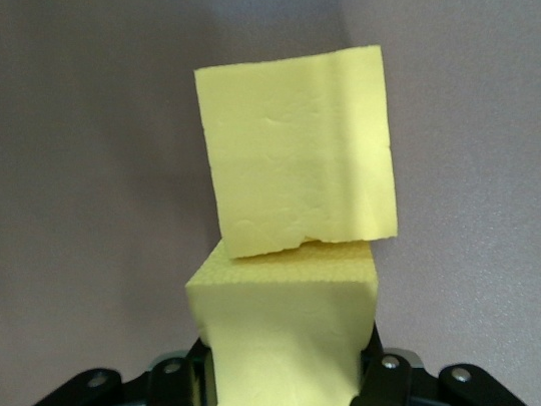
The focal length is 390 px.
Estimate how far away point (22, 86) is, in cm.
20.5
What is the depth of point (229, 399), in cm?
12.8
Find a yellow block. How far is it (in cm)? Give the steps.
Location: (298, 138)
Endpoints: (287, 60), (310, 239)
Size in the image = sqrt((310 - 287)^2 + (239 - 60)^2) = 180 px
Actual size: about 5.9 cm
Distance = focal length * actual size / size in the image = 390 * 5.9 / 180 = 12.8 cm
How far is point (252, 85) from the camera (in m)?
0.12
